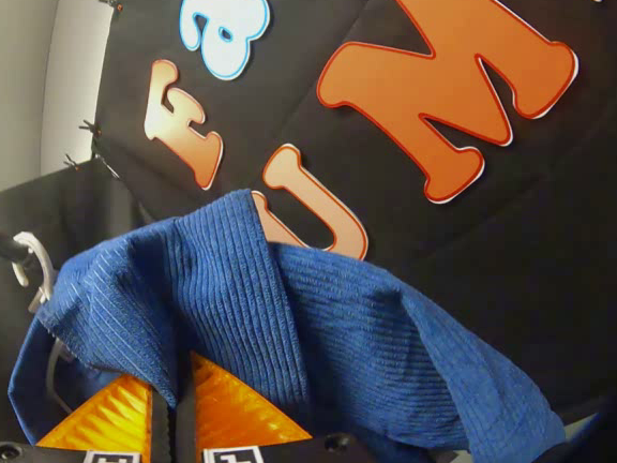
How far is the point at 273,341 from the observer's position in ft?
0.447

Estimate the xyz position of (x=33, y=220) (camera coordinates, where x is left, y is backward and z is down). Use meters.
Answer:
(0.913, -0.883, -0.030)

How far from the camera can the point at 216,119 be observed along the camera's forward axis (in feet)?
2.378

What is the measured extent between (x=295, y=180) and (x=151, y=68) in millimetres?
513

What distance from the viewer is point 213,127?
737 millimetres

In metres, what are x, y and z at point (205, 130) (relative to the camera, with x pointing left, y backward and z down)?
(0.233, -0.749, -0.272)

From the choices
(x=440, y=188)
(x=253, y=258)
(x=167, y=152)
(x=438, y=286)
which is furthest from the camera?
(x=167, y=152)

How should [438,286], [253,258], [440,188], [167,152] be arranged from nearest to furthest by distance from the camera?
1. [253,258]
2. [440,188]
3. [438,286]
4. [167,152]

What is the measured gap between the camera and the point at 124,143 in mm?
900

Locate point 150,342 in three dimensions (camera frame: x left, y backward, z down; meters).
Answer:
(0.055, -0.112, 0.049)

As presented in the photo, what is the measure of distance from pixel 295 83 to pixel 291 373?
0.589 metres

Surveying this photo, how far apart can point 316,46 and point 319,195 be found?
0.323 m

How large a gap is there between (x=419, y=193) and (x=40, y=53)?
6.307 ft

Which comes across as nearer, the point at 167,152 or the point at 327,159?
the point at 327,159

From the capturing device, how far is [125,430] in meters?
0.075

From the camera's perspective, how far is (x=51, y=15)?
1059 mm

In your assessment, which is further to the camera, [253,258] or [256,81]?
[256,81]

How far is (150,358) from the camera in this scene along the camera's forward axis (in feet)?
0.353

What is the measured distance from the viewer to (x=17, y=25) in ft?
3.043

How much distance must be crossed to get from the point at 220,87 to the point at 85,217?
26.94 inches

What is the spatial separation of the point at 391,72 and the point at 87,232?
1.017 meters

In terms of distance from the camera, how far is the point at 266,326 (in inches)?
5.34

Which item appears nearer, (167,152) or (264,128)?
(264,128)
